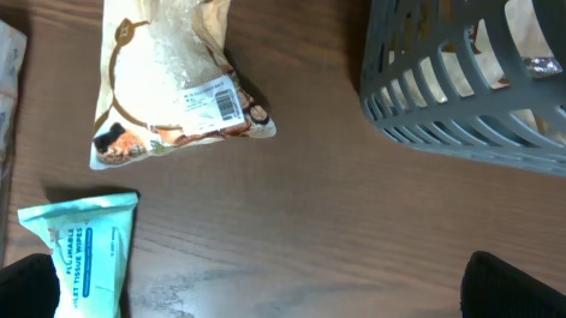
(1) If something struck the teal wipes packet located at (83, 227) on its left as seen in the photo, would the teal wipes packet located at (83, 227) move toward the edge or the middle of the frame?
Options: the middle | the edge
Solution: the middle
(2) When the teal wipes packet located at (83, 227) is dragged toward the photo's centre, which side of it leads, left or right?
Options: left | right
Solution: right
